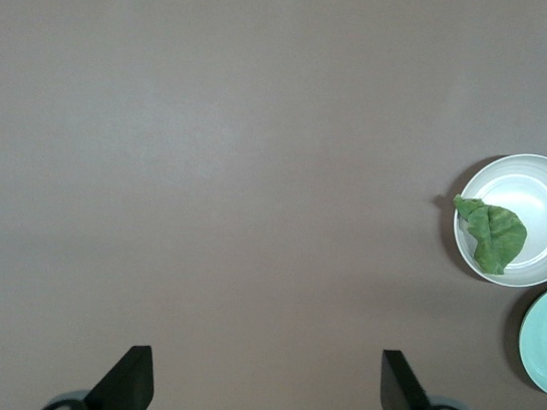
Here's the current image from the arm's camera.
Estimate the distance that separates the spot at pixel [315, 149] and the spot at pixel [484, 304]. Use mm.
Around 359 mm.
Distance of the spot at pixel [400, 215] from the lens, in mm?
Around 589 mm.
What distance separates the spot at pixel [400, 215] from the spot at pixel [218, 296], in mm?
Around 313 mm.
If I'm looking through this camera, how far away is the spot at pixel [315, 149], in mm?
Around 592 mm.
Tell me how far into the scene the spot at pixel [484, 304] sits, measured from the camera. Use mm.
Around 587 mm.
How far does the spot at pixel [485, 271] lie from the point of view of this shot, in mm?
Around 563 mm.
Estimate the distance from the camera to the spot at pixel [218, 296]. Use mm.
Around 617 mm.
